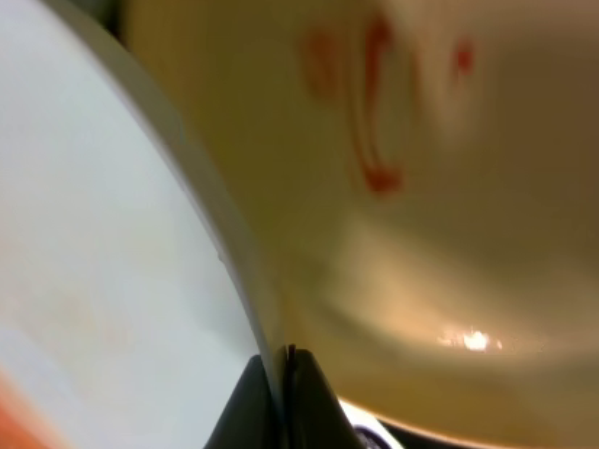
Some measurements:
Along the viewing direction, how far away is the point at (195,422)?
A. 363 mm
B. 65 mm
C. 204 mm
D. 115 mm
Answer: D
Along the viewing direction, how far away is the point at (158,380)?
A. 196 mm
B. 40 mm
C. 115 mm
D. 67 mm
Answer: C
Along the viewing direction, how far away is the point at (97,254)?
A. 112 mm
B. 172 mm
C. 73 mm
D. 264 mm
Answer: A
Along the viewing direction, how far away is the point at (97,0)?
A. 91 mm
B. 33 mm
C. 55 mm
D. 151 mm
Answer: D
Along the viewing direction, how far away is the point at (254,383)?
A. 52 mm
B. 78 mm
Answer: B
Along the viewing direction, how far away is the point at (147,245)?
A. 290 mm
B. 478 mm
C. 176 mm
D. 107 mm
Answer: D
